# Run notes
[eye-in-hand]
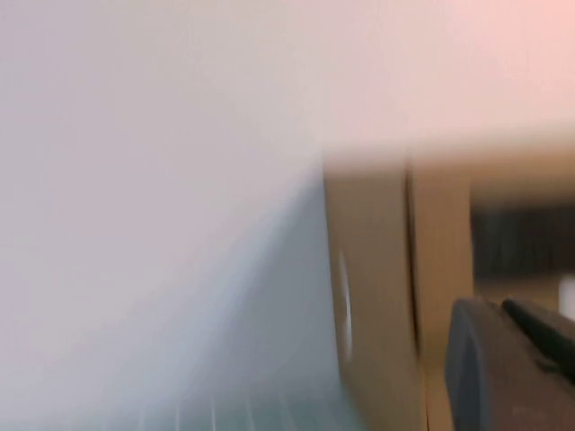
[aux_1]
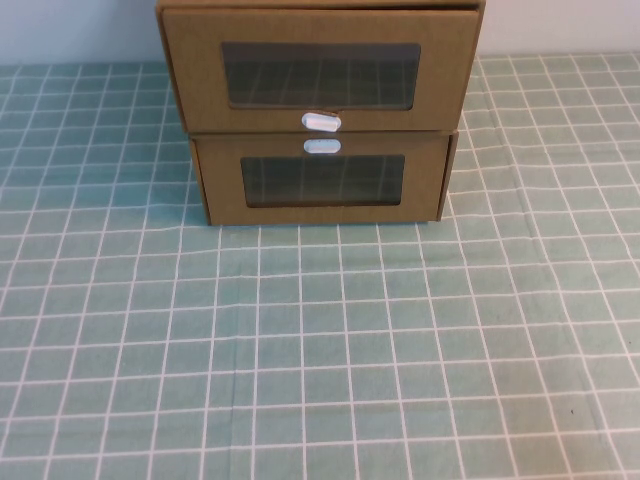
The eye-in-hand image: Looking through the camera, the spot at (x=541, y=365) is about 0.085 m away.
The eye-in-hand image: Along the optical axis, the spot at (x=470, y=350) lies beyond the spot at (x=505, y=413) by 0.029 m.
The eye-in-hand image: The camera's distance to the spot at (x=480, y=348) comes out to 0.093 m.
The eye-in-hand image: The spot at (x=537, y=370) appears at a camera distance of 0.084 m.
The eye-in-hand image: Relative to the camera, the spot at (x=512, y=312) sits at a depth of 0.107 m.
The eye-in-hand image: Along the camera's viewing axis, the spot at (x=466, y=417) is 0.103 m out.
